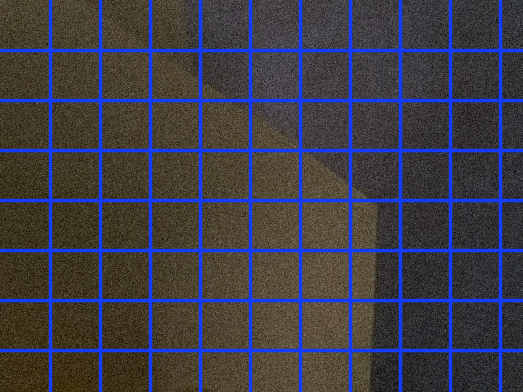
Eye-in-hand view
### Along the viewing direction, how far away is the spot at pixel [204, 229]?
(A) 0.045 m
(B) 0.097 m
(B) 0.097 m

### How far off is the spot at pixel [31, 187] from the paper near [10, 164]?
0.004 m

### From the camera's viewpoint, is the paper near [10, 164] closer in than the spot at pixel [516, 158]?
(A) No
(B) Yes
(B) Yes

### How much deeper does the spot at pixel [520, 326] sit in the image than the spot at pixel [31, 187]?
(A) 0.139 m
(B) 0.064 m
(A) 0.139 m

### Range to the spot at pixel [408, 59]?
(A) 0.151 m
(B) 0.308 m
(A) 0.151 m

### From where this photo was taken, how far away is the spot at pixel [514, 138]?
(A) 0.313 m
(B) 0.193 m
(B) 0.193 m

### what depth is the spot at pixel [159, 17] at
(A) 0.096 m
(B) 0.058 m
(A) 0.096 m

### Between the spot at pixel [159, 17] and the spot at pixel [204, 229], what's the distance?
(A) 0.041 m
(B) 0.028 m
(B) 0.028 m

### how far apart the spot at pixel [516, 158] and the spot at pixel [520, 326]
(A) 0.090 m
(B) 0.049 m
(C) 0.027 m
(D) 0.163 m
(B) 0.049 m

